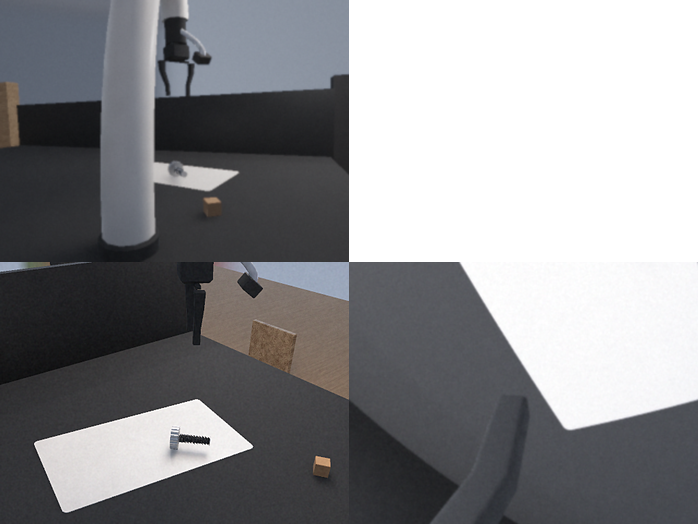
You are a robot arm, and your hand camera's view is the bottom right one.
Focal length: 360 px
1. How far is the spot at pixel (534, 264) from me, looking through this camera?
13.4 inches.
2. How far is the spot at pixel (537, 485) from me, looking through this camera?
25.5 inches.
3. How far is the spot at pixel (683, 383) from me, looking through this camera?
16.4 inches.
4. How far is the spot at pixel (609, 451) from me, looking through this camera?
21.3 inches.
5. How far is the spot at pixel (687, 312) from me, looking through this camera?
13.6 inches.
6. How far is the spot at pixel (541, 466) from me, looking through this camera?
23.6 inches.
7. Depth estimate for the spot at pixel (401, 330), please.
17.2 inches.
